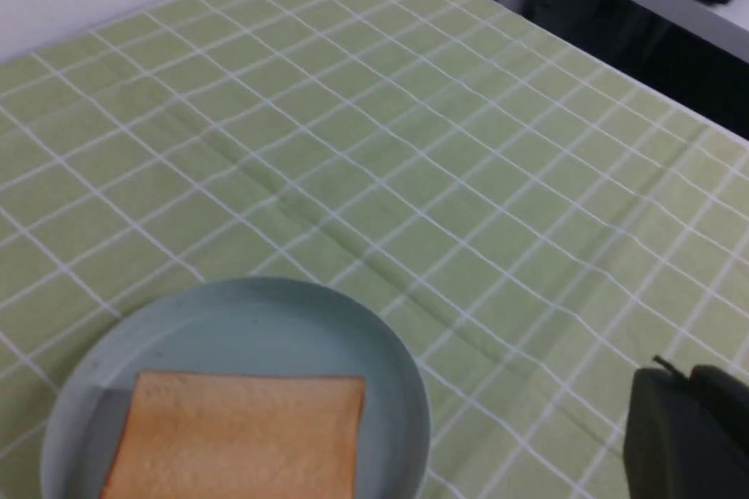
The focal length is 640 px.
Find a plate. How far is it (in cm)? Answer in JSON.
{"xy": [264, 326], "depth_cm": 40.4}
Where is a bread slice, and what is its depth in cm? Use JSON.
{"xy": [232, 436], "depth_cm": 32.8}
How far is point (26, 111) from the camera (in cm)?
50.2
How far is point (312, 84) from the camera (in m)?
0.583
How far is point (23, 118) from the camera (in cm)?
49.7
